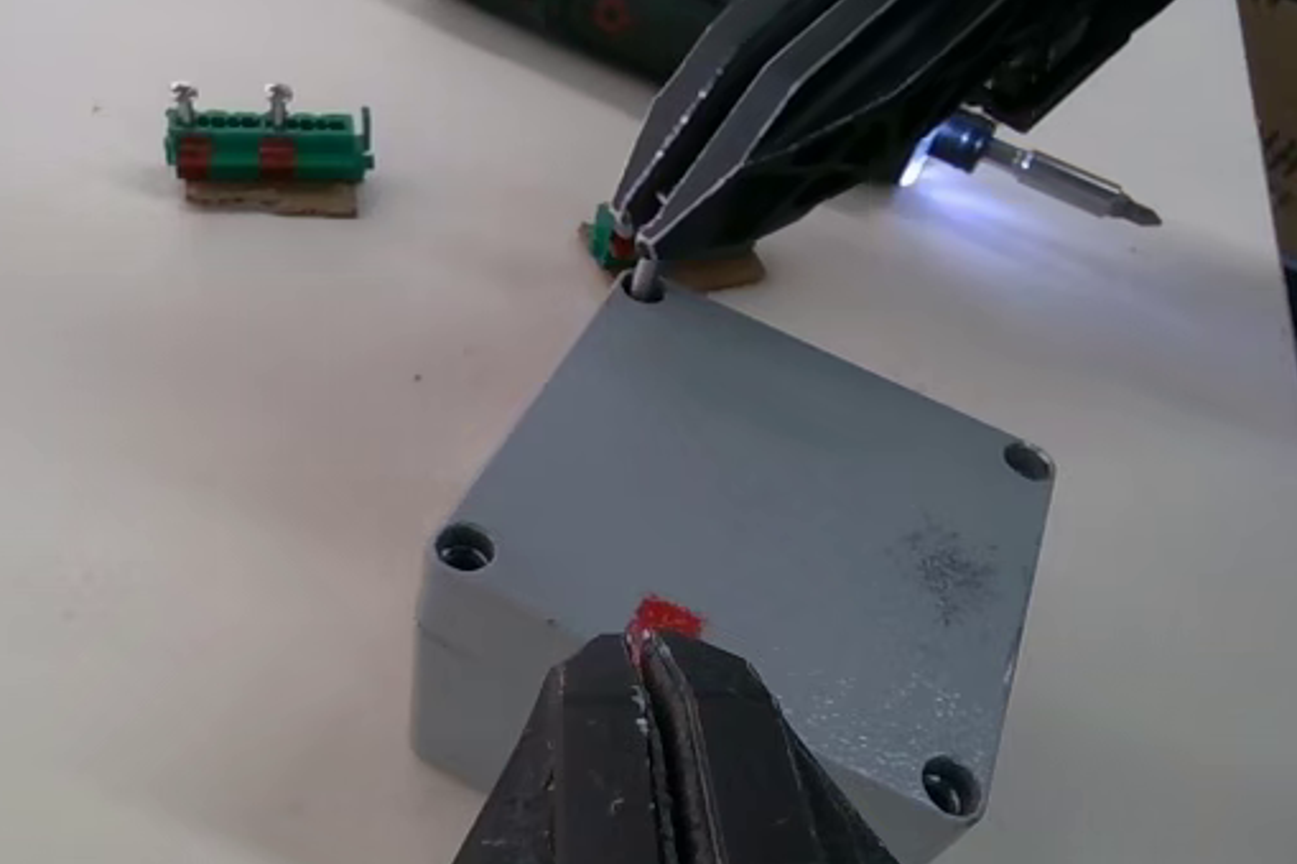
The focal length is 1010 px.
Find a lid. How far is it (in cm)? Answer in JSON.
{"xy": [798, 526], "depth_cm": 14.1}
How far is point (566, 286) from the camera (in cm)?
24.7
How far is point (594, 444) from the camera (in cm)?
14.2
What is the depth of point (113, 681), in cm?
16.8
